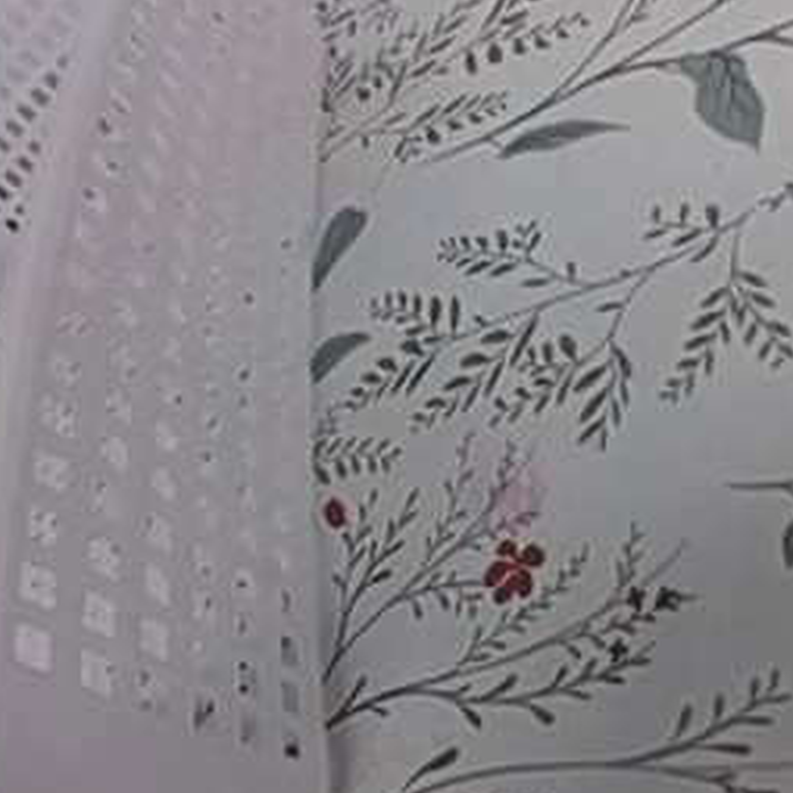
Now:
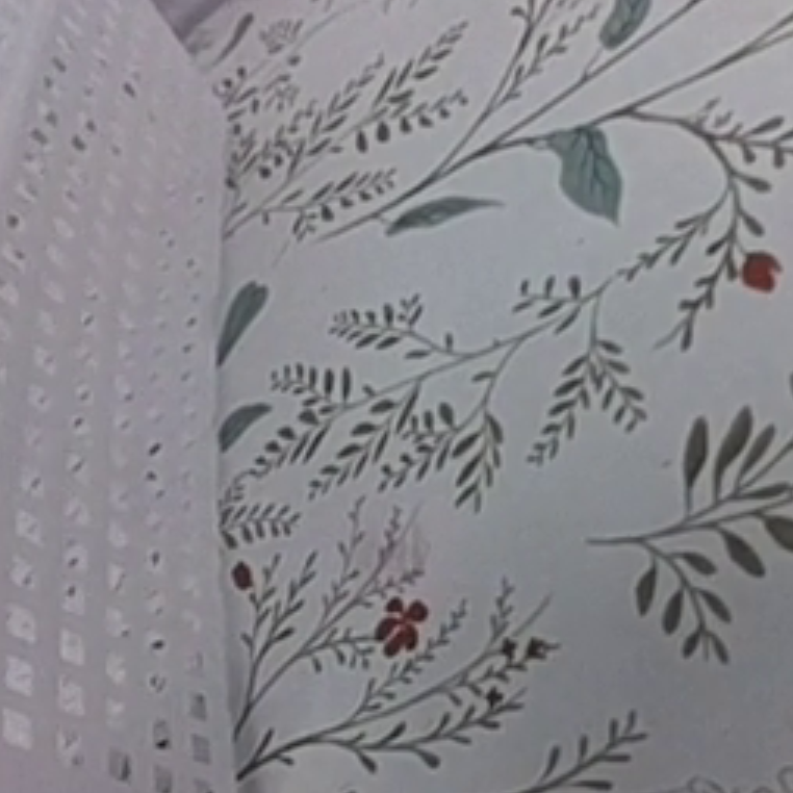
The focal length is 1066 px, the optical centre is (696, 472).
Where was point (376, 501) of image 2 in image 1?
[487, 436]
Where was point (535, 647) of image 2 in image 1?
[666, 598]
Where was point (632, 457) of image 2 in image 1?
[778, 397]
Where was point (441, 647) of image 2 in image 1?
[559, 595]
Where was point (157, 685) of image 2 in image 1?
[241, 626]
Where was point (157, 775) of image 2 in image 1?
[242, 723]
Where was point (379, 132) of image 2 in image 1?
[490, 54]
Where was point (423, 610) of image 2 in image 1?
[538, 554]
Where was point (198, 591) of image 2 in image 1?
[287, 527]
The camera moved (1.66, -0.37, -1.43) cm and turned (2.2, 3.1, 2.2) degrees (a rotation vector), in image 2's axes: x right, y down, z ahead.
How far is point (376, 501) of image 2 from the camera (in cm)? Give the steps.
Match in image 1: (487, 436)
Lens distortion: too large to triangulate
Depth: about 24.2 cm
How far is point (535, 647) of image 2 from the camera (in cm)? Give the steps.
Match in image 1: (666, 598)
Lens distortion: small
With the camera's turn undone = (666, 598) rotated by (-2.2, -3.1, -2.2) degrees = (614, 642)
Disparity in x = 614 - 535 = 79 px
Pixels from centre = 614 - 696 = -82 px
Depth = (focal length * move right - pixels from centre * move ahead) / disparity = (1066 * 1.66 - (-82) * (-1.43)) / 79 = (1769.56 - 117.26) / 79 = 1652.3 / 79 = 20.9 cm
